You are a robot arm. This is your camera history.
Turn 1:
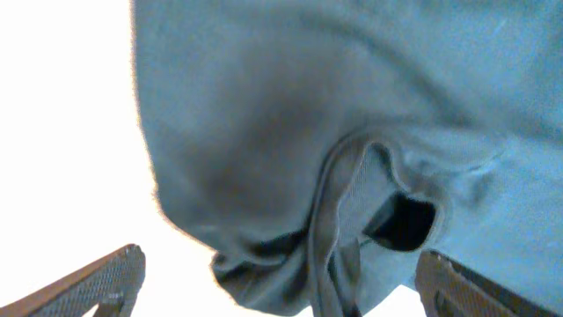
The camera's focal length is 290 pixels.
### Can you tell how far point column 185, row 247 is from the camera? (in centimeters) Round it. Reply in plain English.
Looking through the camera, point column 185, row 247 is about 21 cm away.

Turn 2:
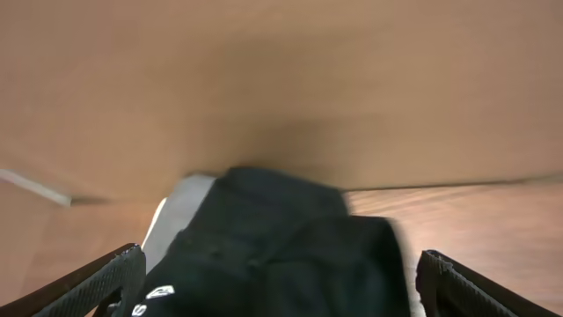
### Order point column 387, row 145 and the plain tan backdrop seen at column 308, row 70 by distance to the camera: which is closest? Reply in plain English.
Of the plain tan backdrop seen at column 308, row 70 and point column 387, row 145, the one nearer the lens is the plain tan backdrop seen at column 308, row 70.

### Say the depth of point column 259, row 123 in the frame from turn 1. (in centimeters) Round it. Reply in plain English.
Judging by eye, point column 259, row 123 in the frame from turn 1 is 19 cm from the camera.

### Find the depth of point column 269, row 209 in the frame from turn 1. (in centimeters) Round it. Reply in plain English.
The distance between the lens and point column 269, row 209 in the frame from turn 1 is 19 cm.

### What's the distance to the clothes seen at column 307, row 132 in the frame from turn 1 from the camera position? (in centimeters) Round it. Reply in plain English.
The distance from the camera to the clothes seen at column 307, row 132 in the frame from turn 1 comes out to 19 cm.

